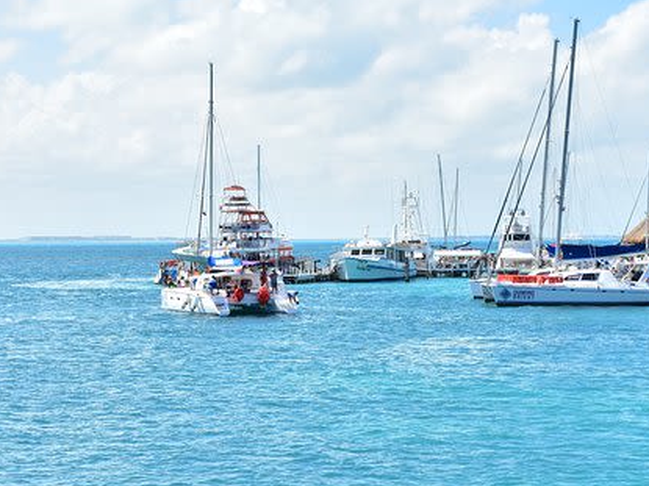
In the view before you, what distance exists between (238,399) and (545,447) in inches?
451

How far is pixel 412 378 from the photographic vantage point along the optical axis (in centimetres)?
3892

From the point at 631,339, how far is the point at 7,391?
3031cm

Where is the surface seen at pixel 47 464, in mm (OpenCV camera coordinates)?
(-6222, 4991, 23963)

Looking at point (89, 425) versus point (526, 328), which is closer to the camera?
point (89, 425)

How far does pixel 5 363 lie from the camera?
44428 millimetres

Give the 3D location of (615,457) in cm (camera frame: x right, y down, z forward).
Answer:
(670, 494, 2478)

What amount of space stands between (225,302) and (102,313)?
13765 mm

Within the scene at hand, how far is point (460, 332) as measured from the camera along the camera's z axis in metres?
57.1

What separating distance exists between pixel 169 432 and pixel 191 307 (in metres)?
39.5

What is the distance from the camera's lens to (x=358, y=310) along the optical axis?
240 feet

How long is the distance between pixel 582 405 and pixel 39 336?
33204 millimetres

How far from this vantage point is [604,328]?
57929 millimetres

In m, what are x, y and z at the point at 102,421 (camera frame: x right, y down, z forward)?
(-6.24, 5.01, 30.05)

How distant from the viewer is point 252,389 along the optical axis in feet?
118

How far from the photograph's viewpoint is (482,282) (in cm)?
7997

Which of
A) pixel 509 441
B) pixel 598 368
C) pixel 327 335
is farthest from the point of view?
pixel 327 335

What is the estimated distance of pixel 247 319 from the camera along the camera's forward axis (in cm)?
6392

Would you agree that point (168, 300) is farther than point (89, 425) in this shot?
Yes

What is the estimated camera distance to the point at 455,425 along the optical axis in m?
29.1

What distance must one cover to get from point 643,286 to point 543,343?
2351cm

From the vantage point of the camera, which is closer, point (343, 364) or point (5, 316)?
point (343, 364)

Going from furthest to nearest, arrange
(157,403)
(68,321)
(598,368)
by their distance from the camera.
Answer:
1. (68,321)
2. (598,368)
3. (157,403)
